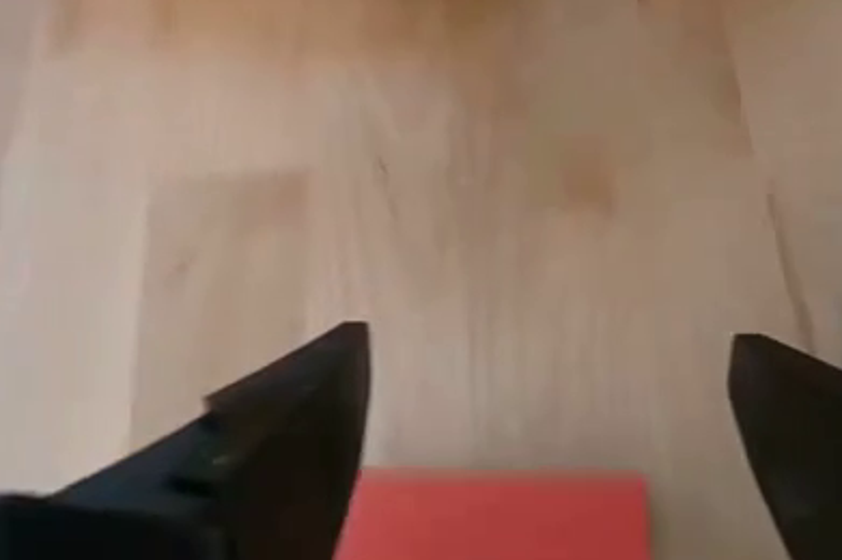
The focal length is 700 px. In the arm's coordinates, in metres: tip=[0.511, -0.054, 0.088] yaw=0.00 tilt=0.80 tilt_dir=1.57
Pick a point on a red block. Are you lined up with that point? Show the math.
Red block: pixel (496, 528)
Where the gripper would land, going straight down: (543, 455)
Gap right in the picture ≈ -0.012 m
Gap up in the picture ≈ -0.020 m
Picture right, in the arm's axes = (cos(yaw), sin(yaw)) = (cos(0.00), sin(0.00)) = (1.000, 0.000)
Picture up, in the arm's axes = (-sin(yaw), cos(yaw)) = (0.000, 1.000)
Move = gap right × picture right + gap up × picture up = -0.012 × (1.000, 0.000) + (-0.020) × (0.000, 1.000) = (-0.012, -0.020) m
New position = tip + move = (0.511, -0.054) + (-0.012, -0.020) = (0.499, -0.074) m
Distance to move = √((-0.012)² + (-0.020)²) = 0.023 m
Lined up (within 0.02 m)? 0.023 ≥ 0.02, so no
